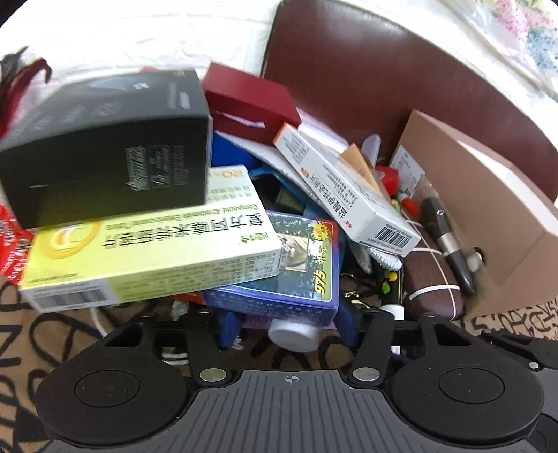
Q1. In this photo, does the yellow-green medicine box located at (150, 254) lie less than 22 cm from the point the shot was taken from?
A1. yep

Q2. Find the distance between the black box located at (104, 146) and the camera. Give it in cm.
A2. Close to 7.5 cm.

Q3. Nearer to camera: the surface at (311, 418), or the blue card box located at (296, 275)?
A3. The surface at (311, 418), it seems.

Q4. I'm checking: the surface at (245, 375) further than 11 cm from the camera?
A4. nope

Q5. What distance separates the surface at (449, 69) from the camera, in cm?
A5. I'd estimate 28.0 cm.

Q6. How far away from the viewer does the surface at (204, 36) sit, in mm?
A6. 249 mm, roughly.

